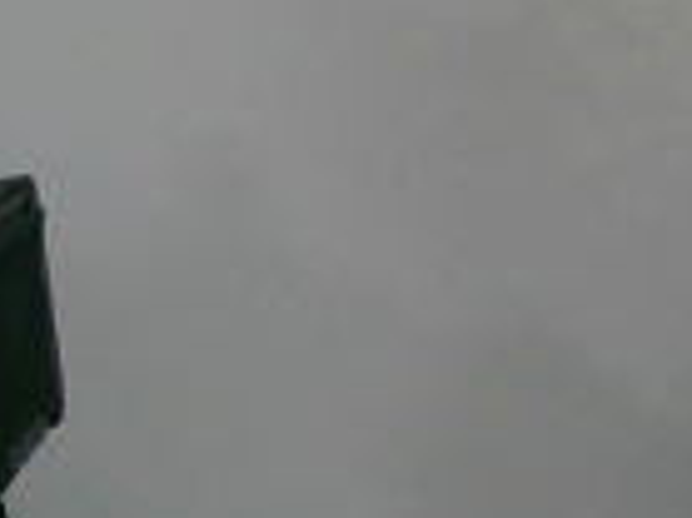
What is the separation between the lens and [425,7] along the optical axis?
0.539 ft

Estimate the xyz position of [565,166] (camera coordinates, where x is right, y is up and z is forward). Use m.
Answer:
(0.031, 0.013, 0.149)

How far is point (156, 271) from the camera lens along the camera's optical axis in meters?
0.154

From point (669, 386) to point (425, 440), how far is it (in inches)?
1.23

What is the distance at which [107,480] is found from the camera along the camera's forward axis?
0.143 meters

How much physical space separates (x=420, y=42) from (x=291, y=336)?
0.160 ft

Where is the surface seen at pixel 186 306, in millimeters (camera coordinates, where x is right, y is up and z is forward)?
(-21, -6, 151)

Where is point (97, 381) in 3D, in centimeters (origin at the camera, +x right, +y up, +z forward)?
(-3.2, -1.6, 14.9)

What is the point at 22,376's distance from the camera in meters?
0.086

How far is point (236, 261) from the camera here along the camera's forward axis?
0.500 feet

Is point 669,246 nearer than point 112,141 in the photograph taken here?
Yes

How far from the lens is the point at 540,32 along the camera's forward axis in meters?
0.158

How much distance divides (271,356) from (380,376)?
0.049 ft

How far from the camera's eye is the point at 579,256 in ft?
0.468

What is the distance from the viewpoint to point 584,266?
0.142 metres

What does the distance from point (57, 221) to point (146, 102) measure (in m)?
0.022

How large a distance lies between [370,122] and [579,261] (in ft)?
0.123

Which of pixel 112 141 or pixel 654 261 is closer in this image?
pixel 654 261

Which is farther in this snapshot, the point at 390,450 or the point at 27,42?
the point at 27,42

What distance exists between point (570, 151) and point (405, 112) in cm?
2.5

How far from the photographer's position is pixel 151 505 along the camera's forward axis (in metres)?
0.140
